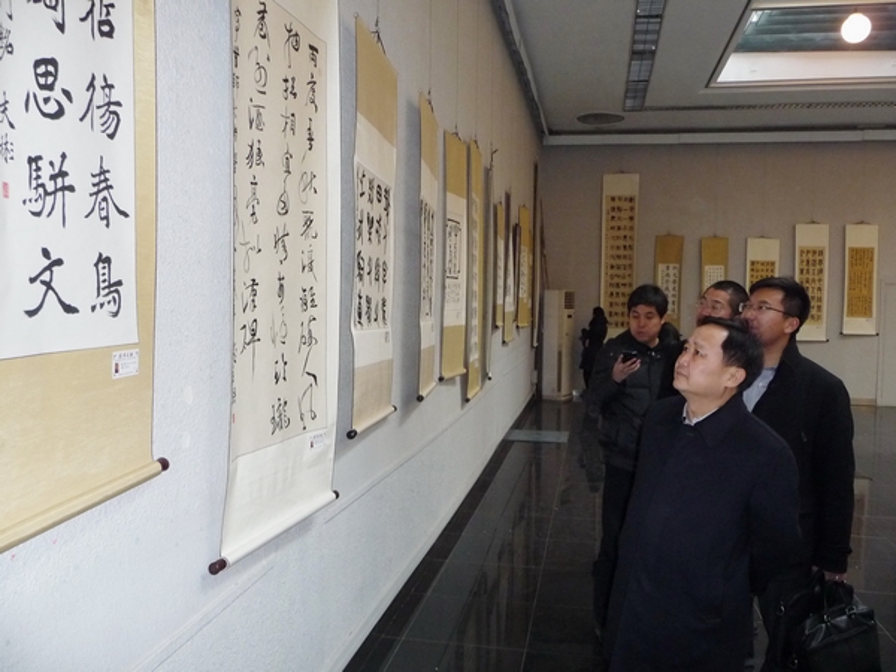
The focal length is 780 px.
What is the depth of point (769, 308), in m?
2.478
